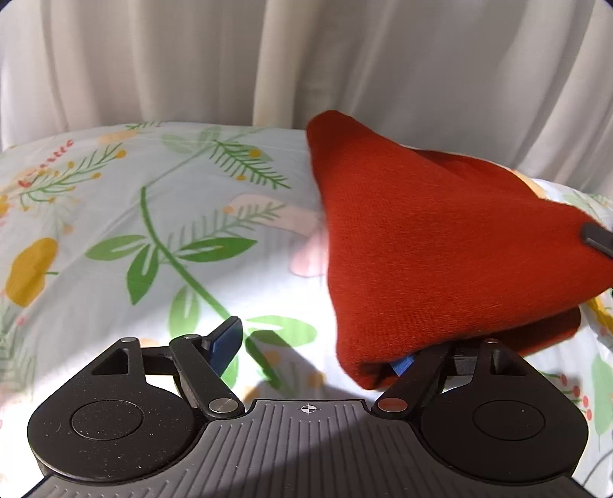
(1) Check: the spot at pixel [481, 60] nearer than 200 millimeters to camera?
Solution: No
(2) Along the viewing direction, how far away is the spot at pixel [255, 53]?
Solution: Roughly 312 millimeters
(3) Say the depth of the spot at pixel [260, 167].
Solution: Roughly 292 millimeters
(4) Distance of the spot at pixel [151, 31] from the lens?
Solution: Roughly 255 millimeters
(5) Give me the range from the camera to the spot at pixel [181, 63].
Solution: Roughly 305 millimeters
(6) What's the range from the camera to the spot at pixel [411, 35]?
Solution: Roughly 291 millimeters
